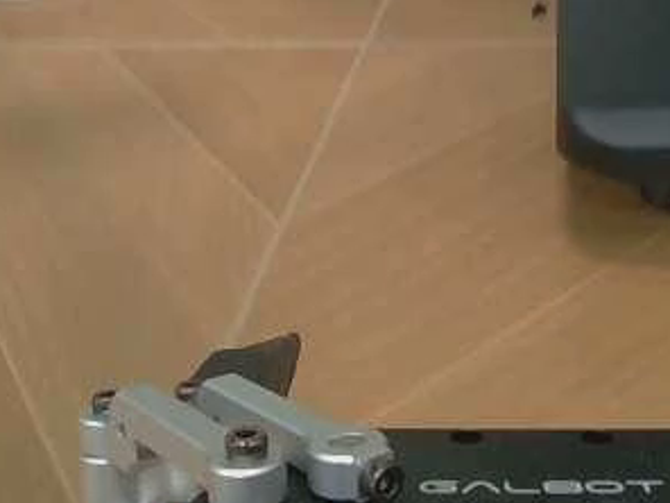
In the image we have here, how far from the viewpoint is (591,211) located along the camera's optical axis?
44.5 centimetres

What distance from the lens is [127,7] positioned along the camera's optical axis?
2.389 ft

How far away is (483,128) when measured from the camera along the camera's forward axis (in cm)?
51.8

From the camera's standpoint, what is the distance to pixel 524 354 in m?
0.383

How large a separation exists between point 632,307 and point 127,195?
289 mm

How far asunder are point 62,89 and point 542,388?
16.45 inches

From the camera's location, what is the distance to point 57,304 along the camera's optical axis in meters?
0.463

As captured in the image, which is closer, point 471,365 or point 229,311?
point 471,365

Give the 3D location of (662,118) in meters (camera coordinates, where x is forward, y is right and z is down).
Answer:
(0.353, 0.136, -0.054)

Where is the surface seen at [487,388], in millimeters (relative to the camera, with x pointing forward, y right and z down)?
(372, 64, 57)

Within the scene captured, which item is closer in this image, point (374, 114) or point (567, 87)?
point (567, 87)

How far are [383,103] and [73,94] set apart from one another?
219mm

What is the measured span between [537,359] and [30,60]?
469mm

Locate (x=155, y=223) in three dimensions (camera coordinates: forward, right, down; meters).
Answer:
(0.499, -0.095, -0.016)

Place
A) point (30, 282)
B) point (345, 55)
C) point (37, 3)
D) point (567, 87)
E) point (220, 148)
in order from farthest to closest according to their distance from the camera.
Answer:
point (37, 3) → point (345, 55) → point (220, 148) → point (30, 282) → point (567, 87)

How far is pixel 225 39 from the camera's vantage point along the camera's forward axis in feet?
2.155

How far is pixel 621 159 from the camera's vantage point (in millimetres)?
357

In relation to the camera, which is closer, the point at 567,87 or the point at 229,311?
the point at 567,87

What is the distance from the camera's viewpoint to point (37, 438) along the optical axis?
15.69 inches

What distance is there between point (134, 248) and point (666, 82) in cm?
28.2

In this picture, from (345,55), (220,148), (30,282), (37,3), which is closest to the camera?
(30,282)

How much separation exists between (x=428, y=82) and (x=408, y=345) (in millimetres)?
228

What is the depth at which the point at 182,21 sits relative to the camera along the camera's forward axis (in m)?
0.691
